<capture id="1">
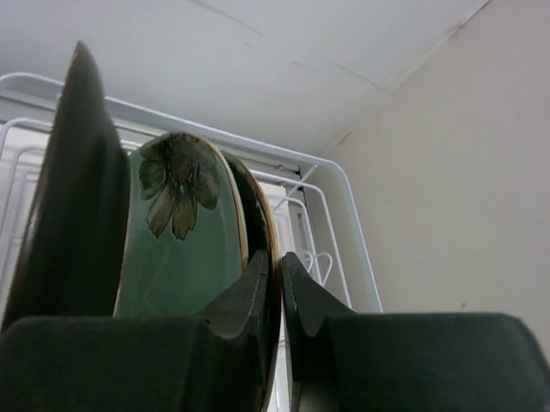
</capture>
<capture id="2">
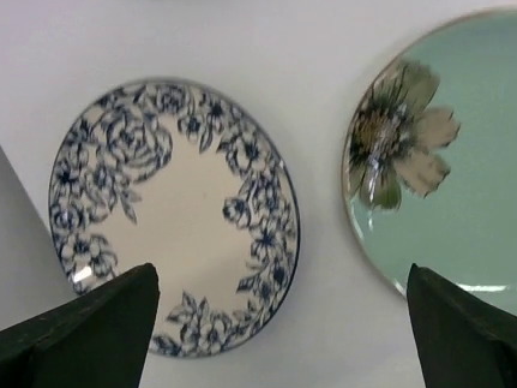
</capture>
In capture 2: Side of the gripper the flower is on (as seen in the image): right
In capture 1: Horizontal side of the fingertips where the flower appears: left
